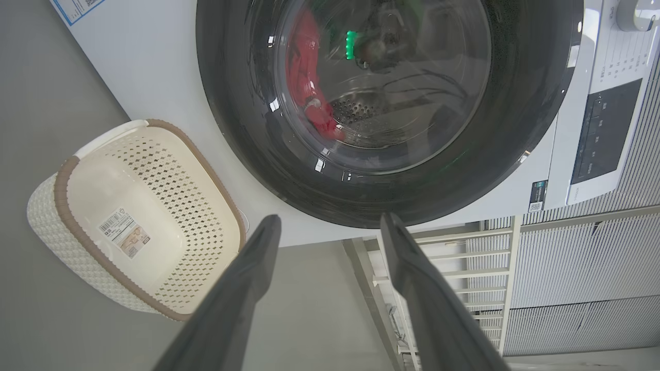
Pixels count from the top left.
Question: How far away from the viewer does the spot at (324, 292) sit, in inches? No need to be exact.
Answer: ~46 inches

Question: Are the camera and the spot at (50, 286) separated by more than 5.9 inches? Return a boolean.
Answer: True

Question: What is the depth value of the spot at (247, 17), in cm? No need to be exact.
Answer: ~32 centimeters

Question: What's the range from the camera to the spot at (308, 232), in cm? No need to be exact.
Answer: ~55 centimeters

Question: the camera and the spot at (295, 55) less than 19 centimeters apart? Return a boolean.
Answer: False

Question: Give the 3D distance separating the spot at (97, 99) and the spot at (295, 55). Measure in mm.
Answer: ~368 millimeters

